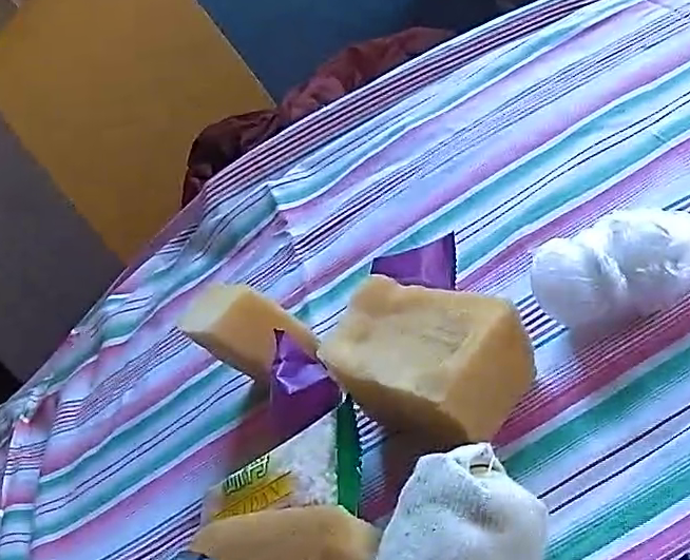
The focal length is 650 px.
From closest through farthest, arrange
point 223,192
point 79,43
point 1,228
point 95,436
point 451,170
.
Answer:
point 451,170, point 95,436, point 223,192, point 79,43, point 1,228

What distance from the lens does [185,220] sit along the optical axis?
0.62 meters

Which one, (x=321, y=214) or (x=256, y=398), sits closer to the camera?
(x=256, y=398)

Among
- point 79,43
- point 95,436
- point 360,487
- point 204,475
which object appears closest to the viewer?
point 360,487

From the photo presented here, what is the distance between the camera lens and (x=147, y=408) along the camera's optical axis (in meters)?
0.44

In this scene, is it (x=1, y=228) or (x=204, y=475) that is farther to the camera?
(x=1, y=228)

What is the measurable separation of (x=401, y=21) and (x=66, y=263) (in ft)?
2.30

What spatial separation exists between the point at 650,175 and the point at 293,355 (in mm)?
204

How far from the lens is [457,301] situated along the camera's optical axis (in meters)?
0.26

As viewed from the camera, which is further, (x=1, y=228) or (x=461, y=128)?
(x=1, y=228)

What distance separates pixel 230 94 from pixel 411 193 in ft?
2.15

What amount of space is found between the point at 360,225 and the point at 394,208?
26 mm

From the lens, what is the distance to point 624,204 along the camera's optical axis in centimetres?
30.5

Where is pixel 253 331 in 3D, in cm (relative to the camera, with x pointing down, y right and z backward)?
(2.6, -4.8, -33.6)

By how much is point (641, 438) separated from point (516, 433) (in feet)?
0.18

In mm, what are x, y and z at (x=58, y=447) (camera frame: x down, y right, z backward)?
(127, -239, -483)

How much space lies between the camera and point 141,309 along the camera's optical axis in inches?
21.95

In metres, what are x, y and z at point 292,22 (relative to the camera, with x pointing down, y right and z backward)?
(-0.398, -0.090, -0.947)

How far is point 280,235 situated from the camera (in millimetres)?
486

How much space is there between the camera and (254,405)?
0.37 meters

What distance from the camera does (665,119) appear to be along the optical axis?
13.00 inches

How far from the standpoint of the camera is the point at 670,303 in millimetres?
242

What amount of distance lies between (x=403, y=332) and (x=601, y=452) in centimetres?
9.3
